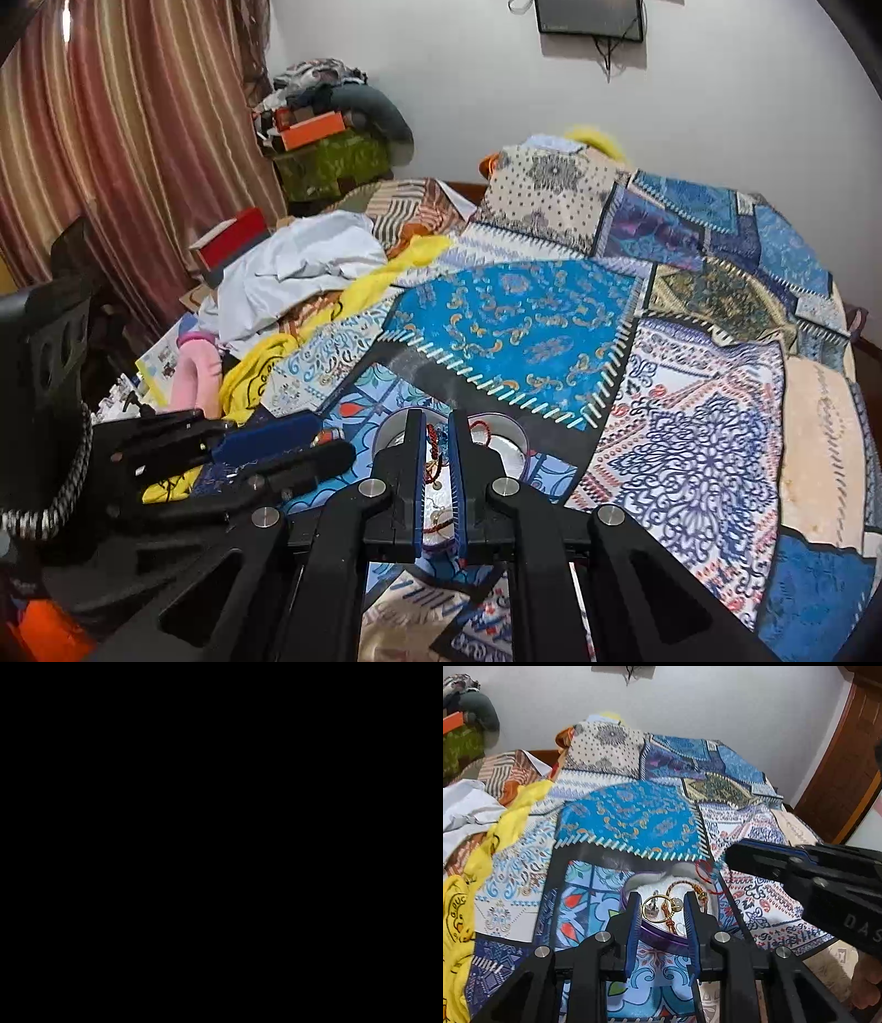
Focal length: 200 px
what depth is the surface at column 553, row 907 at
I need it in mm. 176 mm.
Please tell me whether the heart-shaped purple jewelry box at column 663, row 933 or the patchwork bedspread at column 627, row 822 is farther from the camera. The patchwork bedspread.
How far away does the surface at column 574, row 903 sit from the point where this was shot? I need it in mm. 187 mm.
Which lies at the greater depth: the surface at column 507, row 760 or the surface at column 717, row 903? The surface at column 507, row 760.
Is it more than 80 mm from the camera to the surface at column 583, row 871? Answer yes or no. Yes.
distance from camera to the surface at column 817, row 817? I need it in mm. 1627 mm.
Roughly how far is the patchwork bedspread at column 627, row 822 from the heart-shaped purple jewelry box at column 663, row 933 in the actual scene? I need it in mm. 179 mm.
